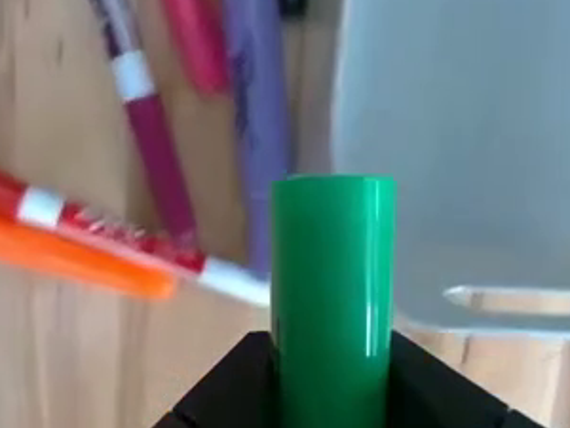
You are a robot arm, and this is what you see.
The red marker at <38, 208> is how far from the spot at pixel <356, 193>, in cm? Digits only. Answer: 13.6
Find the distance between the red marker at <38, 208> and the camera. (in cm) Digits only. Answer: 18.6
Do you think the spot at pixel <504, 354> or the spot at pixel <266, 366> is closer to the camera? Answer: spot at pixel <266, 366>
